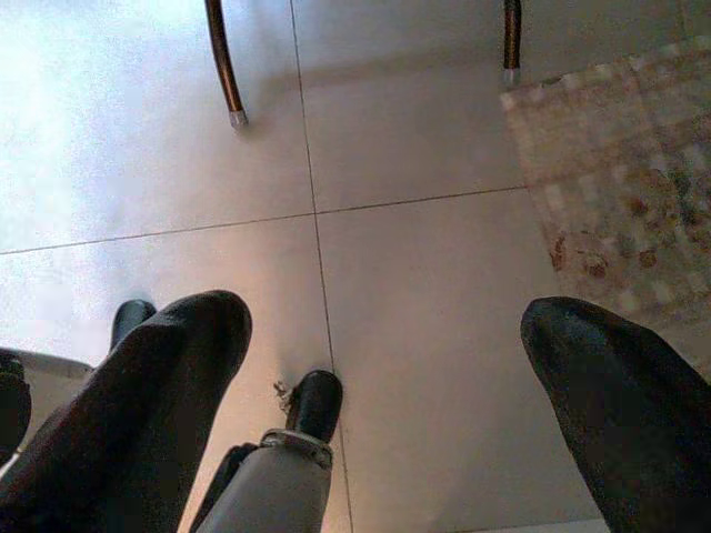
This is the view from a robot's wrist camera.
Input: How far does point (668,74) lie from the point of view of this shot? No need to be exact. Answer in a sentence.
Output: Looking through the camera, point (668,74) is about 0.68 m away.
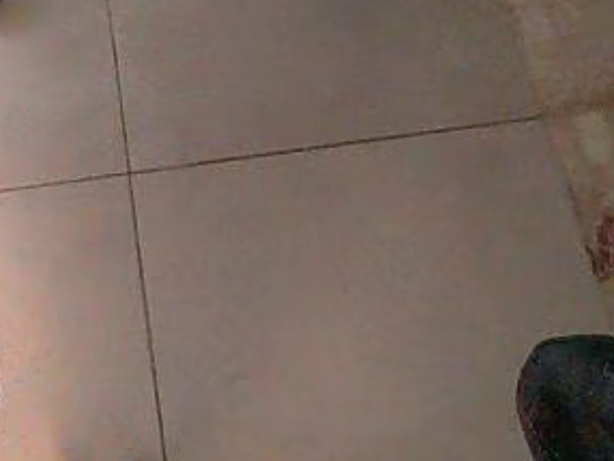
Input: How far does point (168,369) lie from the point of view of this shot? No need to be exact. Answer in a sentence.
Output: Looking through the camera, point (168,369) is about 0.65 m away.
